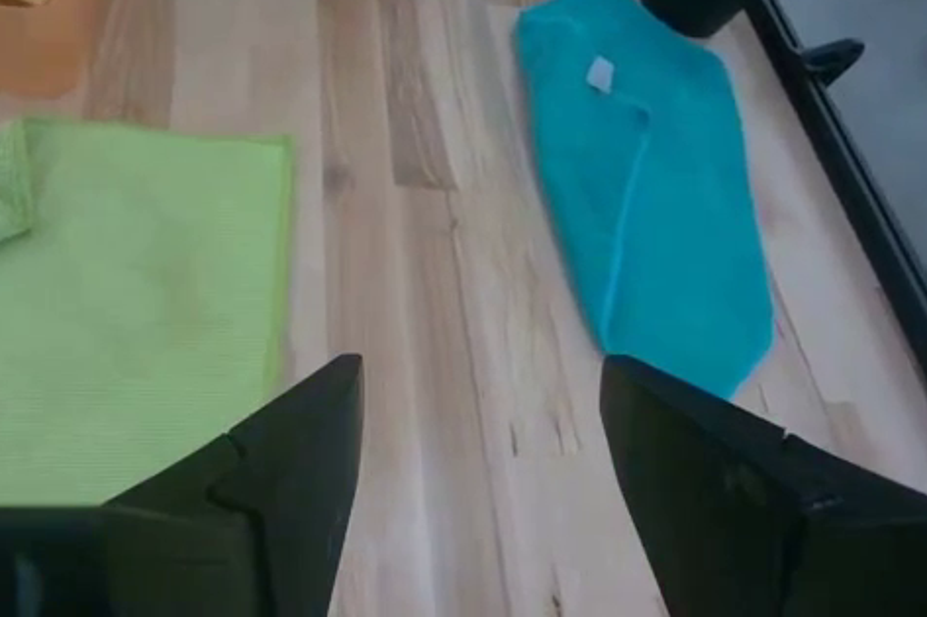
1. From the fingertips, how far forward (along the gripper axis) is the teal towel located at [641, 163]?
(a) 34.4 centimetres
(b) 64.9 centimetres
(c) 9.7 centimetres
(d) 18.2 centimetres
(a) 34.4 centimetres
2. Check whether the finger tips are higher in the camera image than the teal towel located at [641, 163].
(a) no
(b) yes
(a) no
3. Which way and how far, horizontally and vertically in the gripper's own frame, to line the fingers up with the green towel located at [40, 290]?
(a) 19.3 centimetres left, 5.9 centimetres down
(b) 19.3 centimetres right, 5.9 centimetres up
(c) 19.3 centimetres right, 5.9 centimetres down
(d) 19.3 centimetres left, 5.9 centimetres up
(a) 19.3 centimetres left, 5.9 centimetres down
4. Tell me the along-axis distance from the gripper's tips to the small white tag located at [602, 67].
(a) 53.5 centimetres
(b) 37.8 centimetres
(b) 37.8 centimetres
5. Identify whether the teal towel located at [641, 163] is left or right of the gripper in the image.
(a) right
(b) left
(a) right
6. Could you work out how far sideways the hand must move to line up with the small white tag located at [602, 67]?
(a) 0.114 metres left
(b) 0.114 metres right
(b) 0.114 metres right
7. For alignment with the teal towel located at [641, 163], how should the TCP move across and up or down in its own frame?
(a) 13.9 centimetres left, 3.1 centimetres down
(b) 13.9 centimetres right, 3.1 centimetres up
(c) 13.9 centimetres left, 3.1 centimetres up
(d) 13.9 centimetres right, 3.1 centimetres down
(d) 13.9 centimetres right, 3.1 centimetres down
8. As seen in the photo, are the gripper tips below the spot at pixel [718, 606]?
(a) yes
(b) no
(b) no
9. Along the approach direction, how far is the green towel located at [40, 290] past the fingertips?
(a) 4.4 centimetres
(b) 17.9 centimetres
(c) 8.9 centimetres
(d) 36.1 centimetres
(b) 17.9 centimetres
